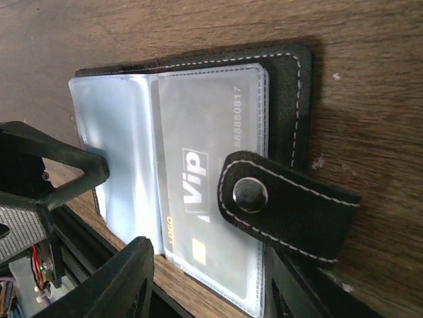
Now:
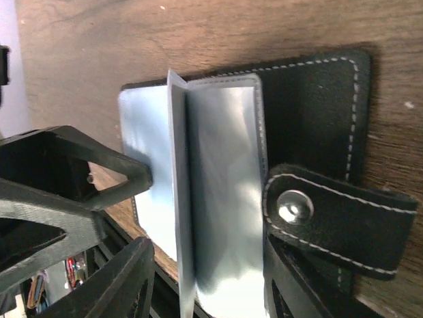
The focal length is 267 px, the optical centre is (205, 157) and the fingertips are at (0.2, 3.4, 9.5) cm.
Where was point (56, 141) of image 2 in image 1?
[3, 137]
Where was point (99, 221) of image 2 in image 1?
[44, 213]
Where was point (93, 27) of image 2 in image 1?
[40, 13]
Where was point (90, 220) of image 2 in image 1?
[34, 213]
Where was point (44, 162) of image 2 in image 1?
out of view
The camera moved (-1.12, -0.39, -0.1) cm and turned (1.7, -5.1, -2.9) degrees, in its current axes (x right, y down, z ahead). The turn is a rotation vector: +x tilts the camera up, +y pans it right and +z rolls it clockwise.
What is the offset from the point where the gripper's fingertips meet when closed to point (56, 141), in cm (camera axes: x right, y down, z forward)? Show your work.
Same point in image 1: (3, 137)
Lens distortion: small, but the shift is too small to rely on once the turn is undone
Depth ≈ 17.4 cm
Right of the camera = (x − centre x) × depth ÷ focal length = (56 − 205) × 17.4 ÷ 267 = -9.7 cm
Down from the camera = (y − centre y) × depth ÷ focal length = (141 − 157) × 17.4 ÷ 267 = -1.0 cm
From the fingertips = (right, down, depth) − fingertips = (-9.7, -1.0, 17.4) − (0.2, 3.4, 9.5) = (-9.9, -4.4, 7.9) cm
Between the fingers? no
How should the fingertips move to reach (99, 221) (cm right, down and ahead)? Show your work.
Same point in image 1: (44, 213)
Lens distortion: small
Without the rotation = (44, 213) rotated by (-1.7, 5.1, 2.9) degrees = (71, 211)
Parallax in x = 71 − 99 = -28 px
Pixels from centre = 71 − 205 = -134 px
Depth = (focal length × move right − pixels from centre × move ahead) ÷ parallax = (267 × (-1.12) − (-134) × (-0.1)) ÷ (-28) = (-299.04 − 13.4) ÷ (-28) = -312.44 ÷ (-28) = 11.2 cm
Right of the camera = (x − centre x) × depth ÷ focal length = (99 − 205) × 11.2 ÷ 267 = -4.4 cm
Down from the camera = (y − centre y) × depth ÷ focal length = (221 − 157) × 11.2 ÷ 267 = 2.7 cm
From the fingertips = (right, down, depth) − fingertips = (-4.4, 2.7, 11.2) − (0.2, 3.4, 9.5) = (-4.6, -0.7, 1.7) cm
Between the fingers? no
